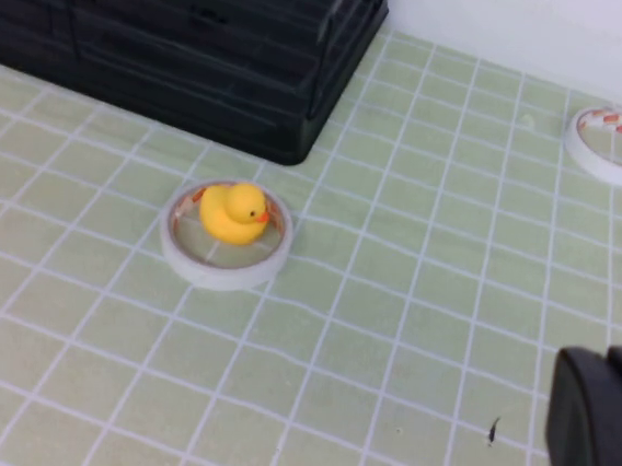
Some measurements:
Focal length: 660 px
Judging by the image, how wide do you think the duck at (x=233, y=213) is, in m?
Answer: Something like 0.050 meters.
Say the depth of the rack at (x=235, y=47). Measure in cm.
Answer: 61.2 centimeters.
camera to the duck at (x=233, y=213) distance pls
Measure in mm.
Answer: I'd say 458 millimeters.
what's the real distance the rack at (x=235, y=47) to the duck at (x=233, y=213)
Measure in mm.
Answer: It's about 219 millimeters.
